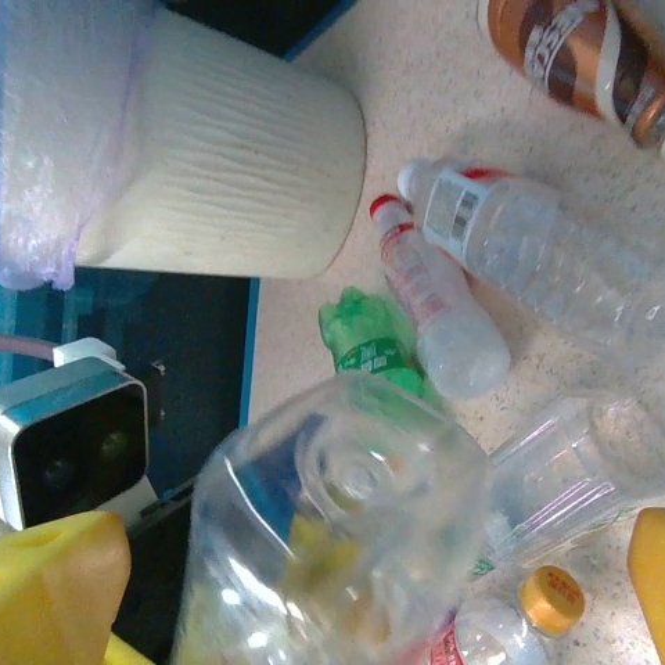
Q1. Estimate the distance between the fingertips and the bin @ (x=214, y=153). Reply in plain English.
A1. Around 42.6 cm, I'd say.

